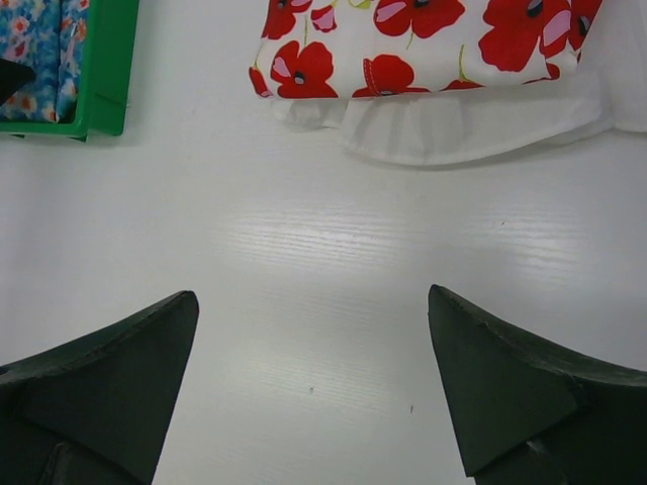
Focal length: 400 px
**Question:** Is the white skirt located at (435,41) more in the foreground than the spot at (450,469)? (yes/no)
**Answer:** yes

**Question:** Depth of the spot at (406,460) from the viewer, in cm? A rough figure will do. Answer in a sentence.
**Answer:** Relative to the camera, the spot at (406,460) sits at a depth of 32 cm.

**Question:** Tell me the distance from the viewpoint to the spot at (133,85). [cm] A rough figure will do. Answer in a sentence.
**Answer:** From the lens, the spot at (133,85) is about 46 cm away.

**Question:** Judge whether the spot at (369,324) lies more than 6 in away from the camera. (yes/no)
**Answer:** yes

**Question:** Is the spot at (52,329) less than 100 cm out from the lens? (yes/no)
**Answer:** yes

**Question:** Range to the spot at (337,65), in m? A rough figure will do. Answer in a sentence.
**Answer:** The camera is separated from the spot at (337,65) by 0.28 m.

